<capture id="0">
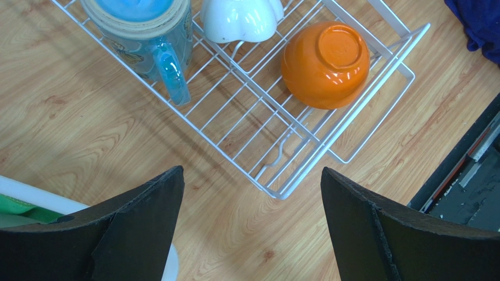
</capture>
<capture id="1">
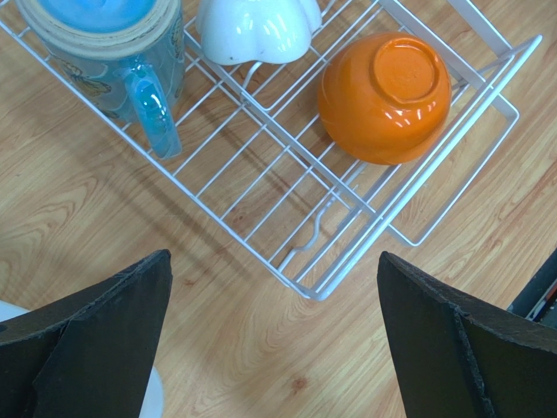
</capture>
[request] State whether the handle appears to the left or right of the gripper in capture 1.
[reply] Left
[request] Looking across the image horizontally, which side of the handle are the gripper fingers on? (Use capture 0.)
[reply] Right
